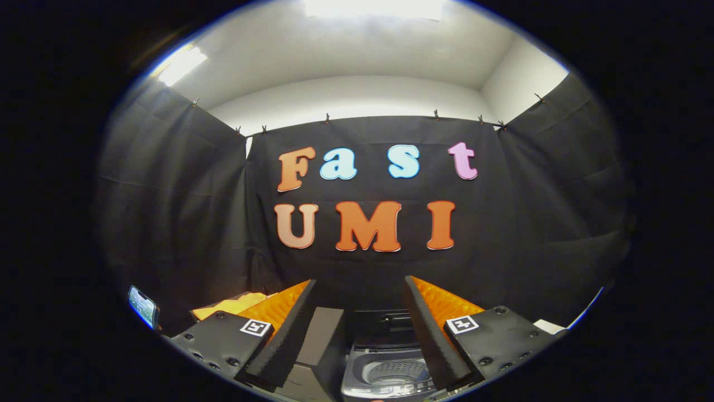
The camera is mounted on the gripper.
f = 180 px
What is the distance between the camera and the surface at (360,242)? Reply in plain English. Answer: Roughly 1.022 m.
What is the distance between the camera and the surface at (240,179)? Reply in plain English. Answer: Roughly 1.068 m.
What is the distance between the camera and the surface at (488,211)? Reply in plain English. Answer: Roughly 0.935 m.
